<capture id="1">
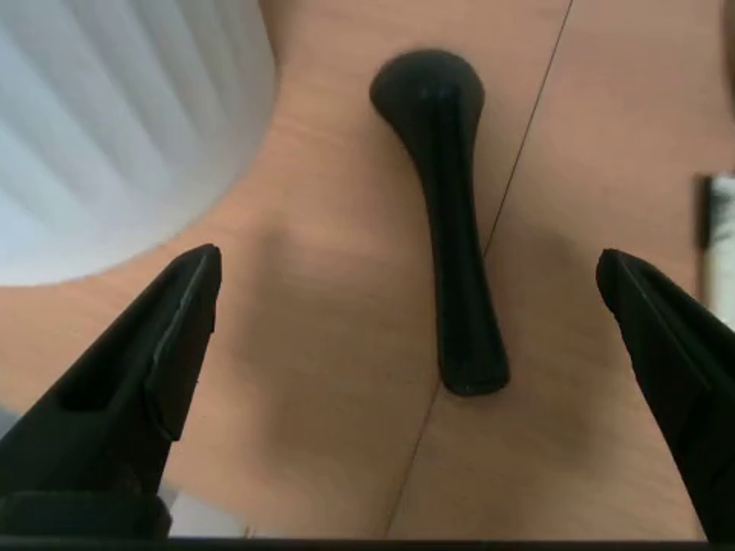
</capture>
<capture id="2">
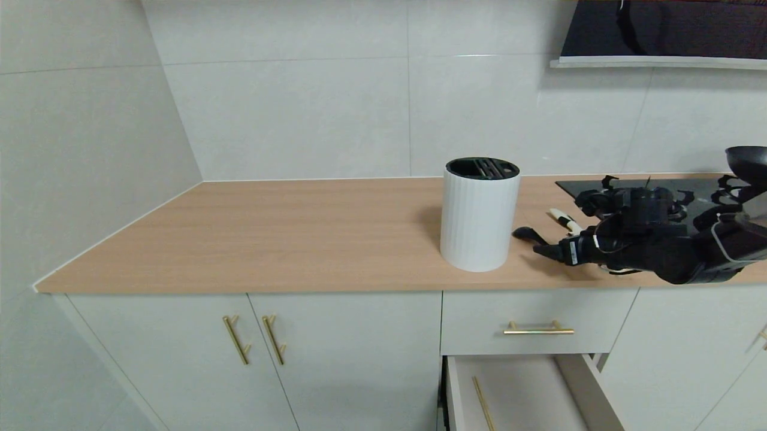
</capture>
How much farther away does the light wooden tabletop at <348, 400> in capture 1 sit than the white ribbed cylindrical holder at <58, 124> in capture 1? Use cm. 3.3 centimetres
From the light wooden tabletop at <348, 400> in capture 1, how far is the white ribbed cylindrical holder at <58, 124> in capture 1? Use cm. 12.0 centimetres
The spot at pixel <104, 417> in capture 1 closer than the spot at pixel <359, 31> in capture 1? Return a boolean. True
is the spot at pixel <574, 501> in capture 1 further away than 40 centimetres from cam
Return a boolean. False
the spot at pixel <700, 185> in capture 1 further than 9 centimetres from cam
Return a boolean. True
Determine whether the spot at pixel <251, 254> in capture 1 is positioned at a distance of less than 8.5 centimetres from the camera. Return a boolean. False
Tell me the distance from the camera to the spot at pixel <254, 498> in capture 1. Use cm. 16.0 centimetres
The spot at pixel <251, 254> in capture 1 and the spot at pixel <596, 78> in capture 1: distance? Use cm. 18.5 centimetres
